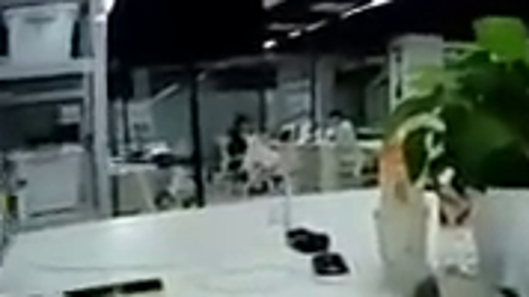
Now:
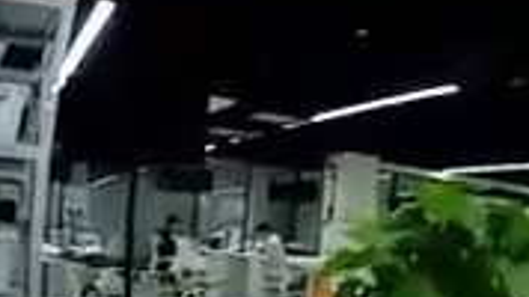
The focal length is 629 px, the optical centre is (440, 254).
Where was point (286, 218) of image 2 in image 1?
[355, 103]
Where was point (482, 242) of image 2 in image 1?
out of view
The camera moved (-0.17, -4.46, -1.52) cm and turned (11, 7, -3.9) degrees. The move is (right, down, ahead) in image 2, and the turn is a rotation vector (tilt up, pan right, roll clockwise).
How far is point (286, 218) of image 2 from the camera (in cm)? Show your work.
Match in image 1: (355, 103)
Lens distortion: small
Without the rotation = (355, 103) rotated by (-11, -7, 3.9) degrees = (285, 217)
Parallax in x = 285 - 286 = -1 px, too small to triangulate
Depth ≈ 548.3 cm
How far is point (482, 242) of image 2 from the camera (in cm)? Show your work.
Match in image 1: out of view, so can't triangulate
Depth ≈ 70.9 cm
